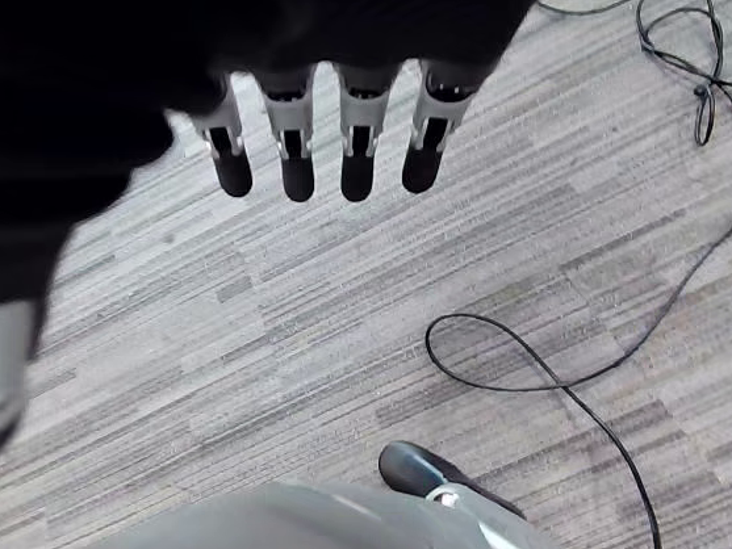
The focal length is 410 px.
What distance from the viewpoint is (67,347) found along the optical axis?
76.8 centimetres

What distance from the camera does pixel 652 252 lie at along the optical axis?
581 millimetres

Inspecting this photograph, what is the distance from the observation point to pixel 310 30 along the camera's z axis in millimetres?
75

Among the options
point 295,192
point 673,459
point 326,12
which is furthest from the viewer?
point 673,459

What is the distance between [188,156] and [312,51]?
0.898m

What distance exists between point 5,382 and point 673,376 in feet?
2.084

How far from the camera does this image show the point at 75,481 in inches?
26.21

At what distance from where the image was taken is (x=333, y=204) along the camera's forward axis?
739 mm

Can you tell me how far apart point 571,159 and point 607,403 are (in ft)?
1.204

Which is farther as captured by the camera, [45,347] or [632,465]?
[45,347]

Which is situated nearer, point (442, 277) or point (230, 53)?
point (230, 53)

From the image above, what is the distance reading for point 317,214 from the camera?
2.423 ft

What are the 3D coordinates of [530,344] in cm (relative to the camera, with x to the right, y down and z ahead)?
(22.6, 9.7, 57.5)

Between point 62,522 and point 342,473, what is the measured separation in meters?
0.489

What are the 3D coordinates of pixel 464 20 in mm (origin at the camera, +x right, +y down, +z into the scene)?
(18, -46, 76)

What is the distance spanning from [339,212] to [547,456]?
0.483 meters

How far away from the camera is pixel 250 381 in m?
0.653

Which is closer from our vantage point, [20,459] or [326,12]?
[326,12]

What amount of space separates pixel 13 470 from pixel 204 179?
63.8 cm

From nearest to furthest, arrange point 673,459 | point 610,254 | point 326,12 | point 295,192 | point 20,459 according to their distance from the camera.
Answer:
point 326,12 < point 295,192 < point 673,459 < point 610,254 < point 20,459

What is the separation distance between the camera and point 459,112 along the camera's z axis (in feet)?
0.431

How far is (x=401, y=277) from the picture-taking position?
2.150 ft

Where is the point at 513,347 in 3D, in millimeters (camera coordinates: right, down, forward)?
(204, 102, 578)
